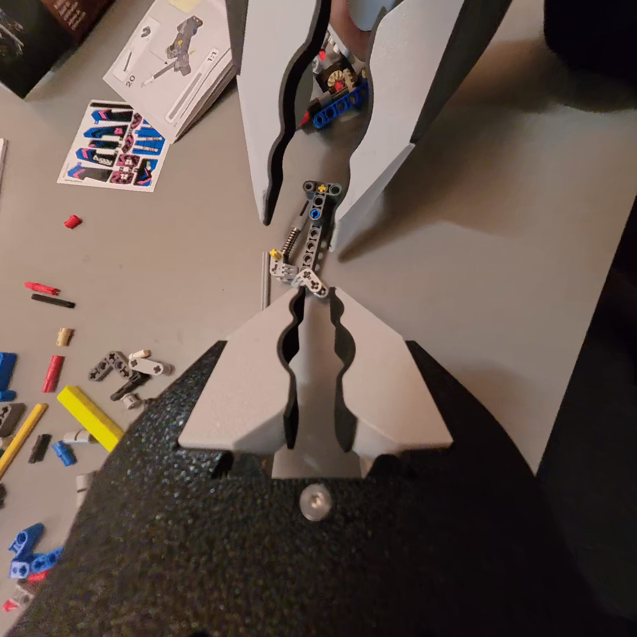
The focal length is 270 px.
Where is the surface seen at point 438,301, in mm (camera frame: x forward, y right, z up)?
(159, 71, 10)

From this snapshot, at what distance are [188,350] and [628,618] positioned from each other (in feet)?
0.842

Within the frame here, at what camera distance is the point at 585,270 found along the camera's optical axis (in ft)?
0.501

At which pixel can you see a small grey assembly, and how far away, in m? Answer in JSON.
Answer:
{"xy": [312, 238], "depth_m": 0.161}

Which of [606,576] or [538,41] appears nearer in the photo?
[606,576]

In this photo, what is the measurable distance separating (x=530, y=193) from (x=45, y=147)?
36.4 centimetres

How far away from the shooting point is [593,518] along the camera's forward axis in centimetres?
13.0

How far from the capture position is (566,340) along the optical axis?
146mm

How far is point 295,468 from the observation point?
5.83 inches

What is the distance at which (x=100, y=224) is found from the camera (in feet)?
0.647

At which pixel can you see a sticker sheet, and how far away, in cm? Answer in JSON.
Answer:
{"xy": [110, 144], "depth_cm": 21.2}

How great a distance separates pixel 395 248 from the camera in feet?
0.553

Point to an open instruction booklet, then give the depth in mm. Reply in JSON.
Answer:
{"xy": [172, 69], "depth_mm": 207}

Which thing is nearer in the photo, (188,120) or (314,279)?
(314,279)

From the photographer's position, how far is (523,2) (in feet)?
0.642

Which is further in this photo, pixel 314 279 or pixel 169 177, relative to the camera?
pixel 169 177

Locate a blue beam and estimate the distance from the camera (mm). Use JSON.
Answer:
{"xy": [342, 108], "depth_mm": 177}

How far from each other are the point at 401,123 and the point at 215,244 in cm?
13.2

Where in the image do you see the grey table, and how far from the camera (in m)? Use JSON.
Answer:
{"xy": [448, 275], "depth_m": 0.161}

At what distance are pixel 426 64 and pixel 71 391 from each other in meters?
0.244

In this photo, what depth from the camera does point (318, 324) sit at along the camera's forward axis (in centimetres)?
16.4

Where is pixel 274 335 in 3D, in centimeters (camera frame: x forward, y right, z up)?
(9.9, -1.6, -0.6)
